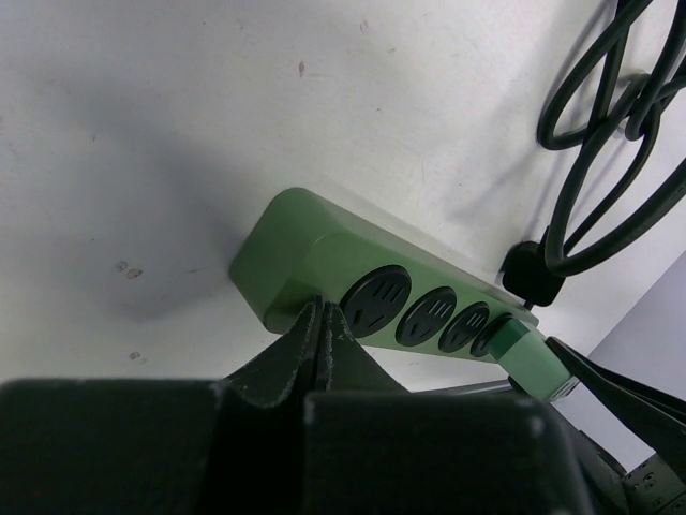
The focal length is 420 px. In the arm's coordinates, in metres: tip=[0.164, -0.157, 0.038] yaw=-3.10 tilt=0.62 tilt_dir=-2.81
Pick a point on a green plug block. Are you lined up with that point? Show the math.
Green plug block: pixel (308, 249)
Where the gripper would land if lowered vertically: (281, 259)
Gap right in the image ≈ -0.003 m
Gap up in the image ≈ 0.027 m
Image right, in the arm's axes = (cos(yaw), sin(yaw)) = (cos(-3.10), sin(-3.10)) = (-0.999, -0.042)
Image up, in the arm's axes = (-sin(yaw), cos(yaw)) = (0.042, -0.999)
Move = gap right × image right + gap up × image up = -0.003 × (-0.999, -0.042) + 0.027 × (0.042, -0.999) = (0.004, -0.027) m
New position = tip + move = (0.164, -0.157) + (0.004, -0.027) = (0.168, -0.184) m
Distance to move = √(0.004² + (-0.027)²) = 0.027 m
Lined up (within 0.02 m)? 0.027 ≥ 0.02, so no
